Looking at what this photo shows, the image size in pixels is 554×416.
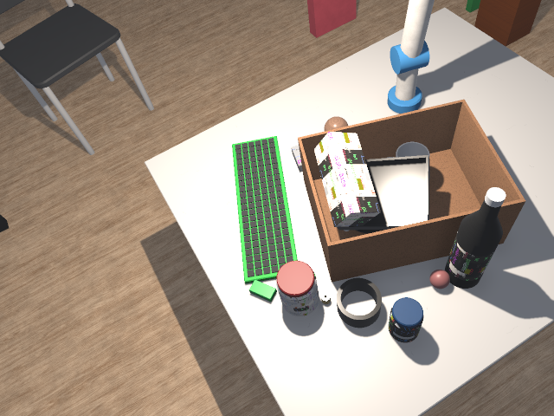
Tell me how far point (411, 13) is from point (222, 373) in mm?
1265

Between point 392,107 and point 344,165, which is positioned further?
point 392,107

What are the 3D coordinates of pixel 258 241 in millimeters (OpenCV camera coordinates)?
(-45, 81, 1133)

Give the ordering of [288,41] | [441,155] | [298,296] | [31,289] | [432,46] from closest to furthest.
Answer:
1. [298,296]
2. [441,155]
3. [432,46]
4. [31,289]
5. [288,41]

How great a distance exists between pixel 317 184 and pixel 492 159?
1.386 ft

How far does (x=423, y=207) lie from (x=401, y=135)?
0.217 m

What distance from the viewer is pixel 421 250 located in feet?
3.327

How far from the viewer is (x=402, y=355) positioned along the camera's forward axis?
95.5 cm

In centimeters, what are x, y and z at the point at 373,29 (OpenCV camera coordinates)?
(52.8, -97.8, 255.2)

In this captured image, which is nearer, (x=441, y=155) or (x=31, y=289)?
(x=441, y=155)

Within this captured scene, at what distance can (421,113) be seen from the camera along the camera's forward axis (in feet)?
3.598

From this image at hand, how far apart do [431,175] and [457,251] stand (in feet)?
1.022

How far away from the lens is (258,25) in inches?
106.83

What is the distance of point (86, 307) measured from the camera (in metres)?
1.844

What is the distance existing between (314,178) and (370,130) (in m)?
0.198

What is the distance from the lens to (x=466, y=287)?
100.8 centimetres

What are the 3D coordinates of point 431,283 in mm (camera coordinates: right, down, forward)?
(335, 164, 1011)

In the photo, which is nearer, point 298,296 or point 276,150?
point 298,296

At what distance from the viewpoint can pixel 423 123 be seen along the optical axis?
1.125 metres

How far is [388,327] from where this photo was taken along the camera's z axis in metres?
0.991

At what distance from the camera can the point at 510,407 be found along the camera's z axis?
1445 mm

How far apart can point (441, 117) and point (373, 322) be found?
0.514 metres

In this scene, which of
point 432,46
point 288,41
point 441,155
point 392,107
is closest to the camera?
point 441,155
